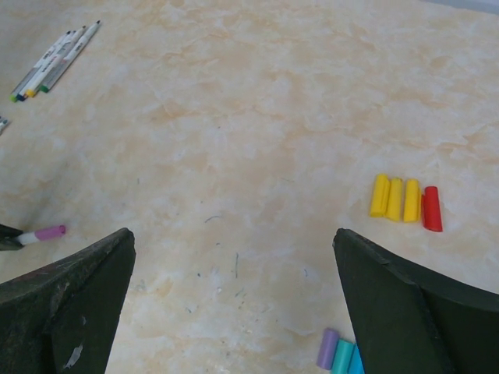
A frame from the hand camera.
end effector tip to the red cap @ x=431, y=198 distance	0.229 m
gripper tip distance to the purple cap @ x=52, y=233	0.312 m
